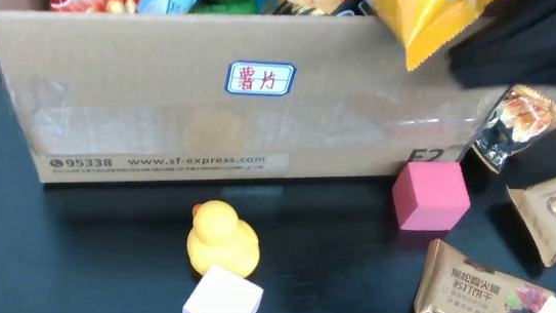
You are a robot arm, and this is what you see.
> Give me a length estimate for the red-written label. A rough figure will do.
Tip to tip, the red-written label measures about 4 cm.
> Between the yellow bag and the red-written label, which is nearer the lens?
In the depth comparison of the red-written label and the yellow bag, the closer one is the yellow bag.
